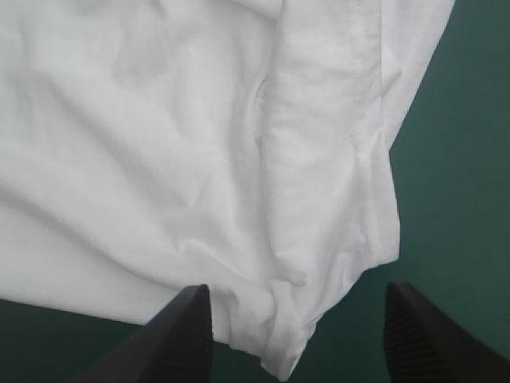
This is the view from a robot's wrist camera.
### In this picture, the white fabric located at <188, 141> is left of the gripper or right? Tell me briefly.
Left, that's it.

### What distance along the pointing axis separates the jaws from the white fabric located at <188, 141> in centimetres? Tell me briefly.
Looks like 17.0 cm.

